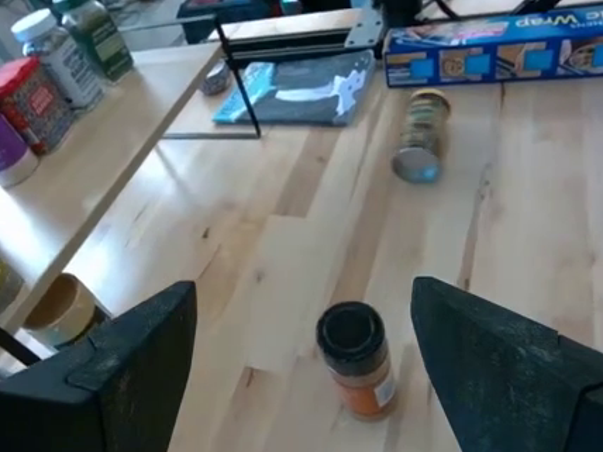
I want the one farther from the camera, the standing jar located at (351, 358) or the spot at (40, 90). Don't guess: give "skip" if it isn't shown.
spot at (40, 90)

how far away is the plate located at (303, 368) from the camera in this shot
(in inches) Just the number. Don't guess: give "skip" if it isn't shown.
skip

